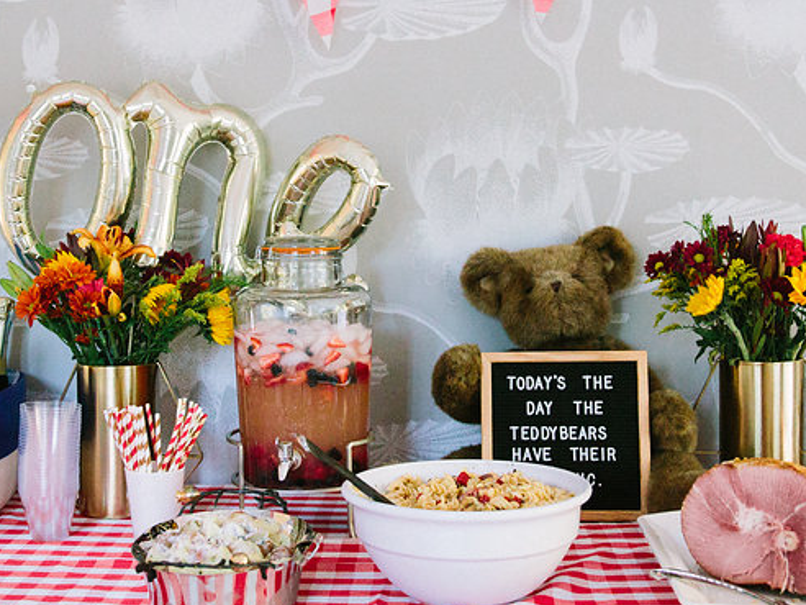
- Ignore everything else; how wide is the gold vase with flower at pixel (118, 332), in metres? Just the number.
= 0.34
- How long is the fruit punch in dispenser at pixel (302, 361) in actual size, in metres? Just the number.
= 0.40
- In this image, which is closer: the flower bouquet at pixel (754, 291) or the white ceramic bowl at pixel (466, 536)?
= white ceramic bowl
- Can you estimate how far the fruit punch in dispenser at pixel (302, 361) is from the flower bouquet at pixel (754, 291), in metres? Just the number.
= 0.73
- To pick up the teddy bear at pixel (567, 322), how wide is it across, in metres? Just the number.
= 0.45
